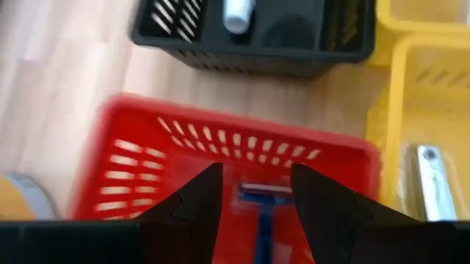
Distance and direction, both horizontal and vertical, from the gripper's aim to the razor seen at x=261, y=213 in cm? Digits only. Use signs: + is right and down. 0.4, 3.6
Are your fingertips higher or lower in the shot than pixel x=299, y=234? higher
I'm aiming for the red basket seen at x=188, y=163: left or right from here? left
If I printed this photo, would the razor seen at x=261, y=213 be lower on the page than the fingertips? yes
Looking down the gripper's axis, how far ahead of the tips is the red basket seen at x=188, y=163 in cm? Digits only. 3.9
